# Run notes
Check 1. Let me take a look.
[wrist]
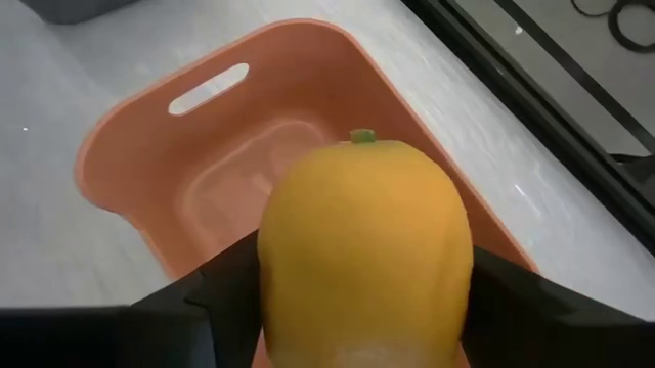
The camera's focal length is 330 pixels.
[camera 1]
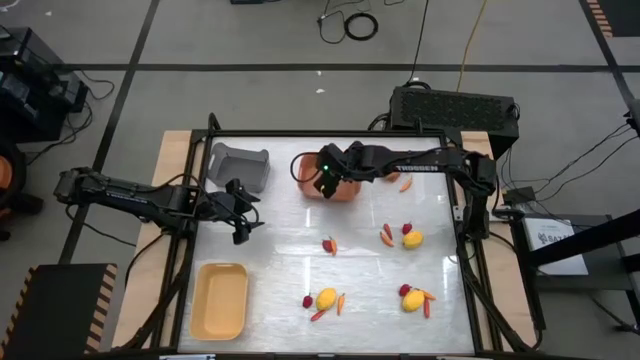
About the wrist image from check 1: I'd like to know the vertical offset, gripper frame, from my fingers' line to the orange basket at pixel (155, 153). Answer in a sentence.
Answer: In the gripper frame, the vertical correction needed to align with the orange basket at pixel (155, 153) is 0.010 metres up.
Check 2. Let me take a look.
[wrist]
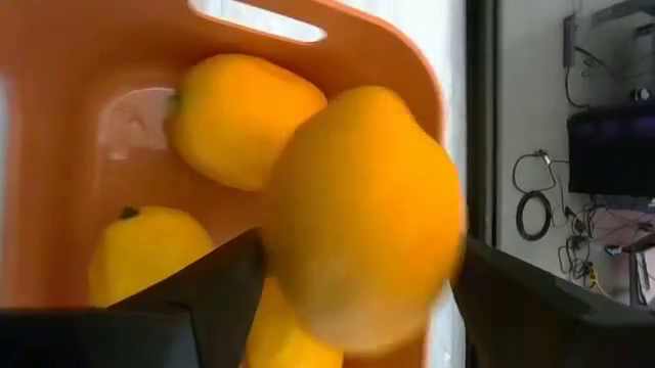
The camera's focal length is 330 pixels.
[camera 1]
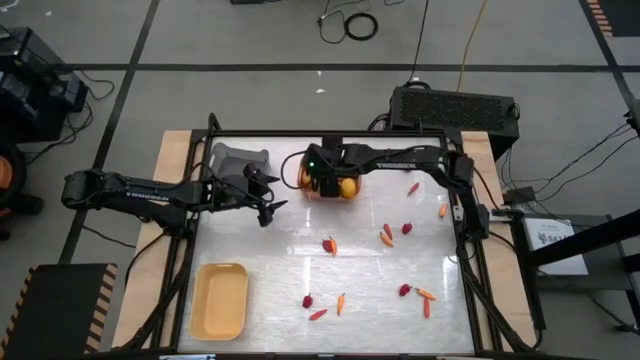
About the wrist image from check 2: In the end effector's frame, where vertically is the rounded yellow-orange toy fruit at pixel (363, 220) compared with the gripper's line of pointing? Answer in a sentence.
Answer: In the end effector frame, the vertical misalignment between the approach axis and the rounded yellow-orange toy fruit at pixel (363, 220) is 0.021 metres up.
